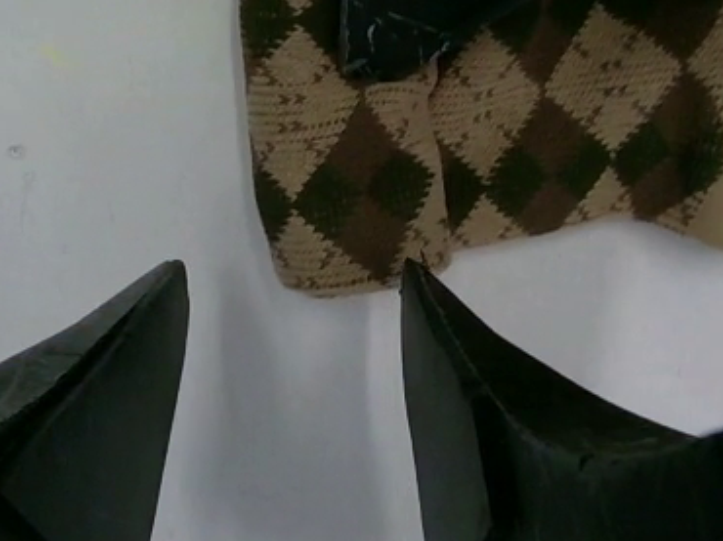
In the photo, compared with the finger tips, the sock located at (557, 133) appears higher.
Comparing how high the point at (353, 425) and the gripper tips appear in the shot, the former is lower.
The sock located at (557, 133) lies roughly 7.0 centimeters from the fingertips.
